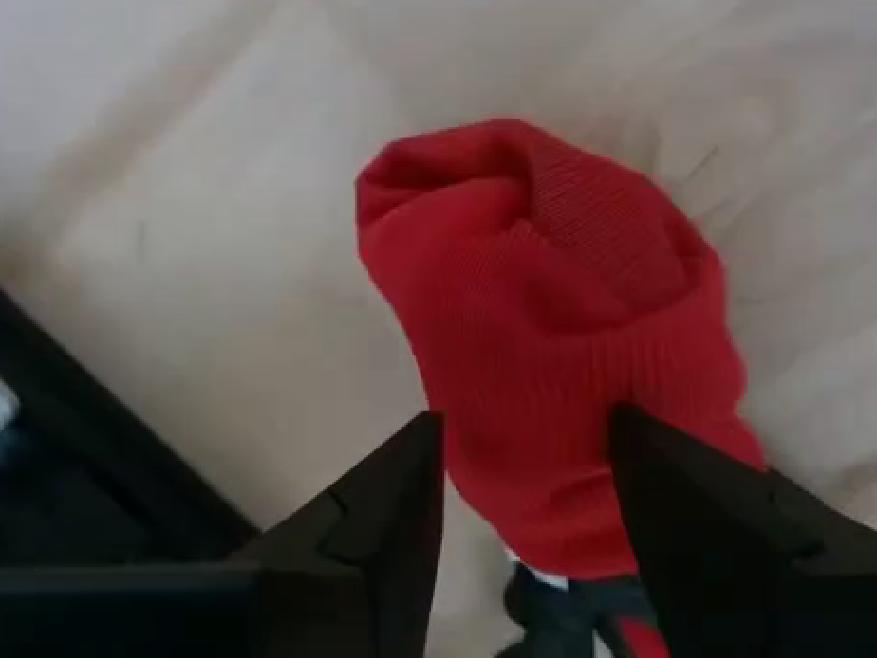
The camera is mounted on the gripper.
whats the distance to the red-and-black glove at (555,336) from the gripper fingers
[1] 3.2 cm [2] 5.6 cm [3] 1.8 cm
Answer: [3] 1.8 cm
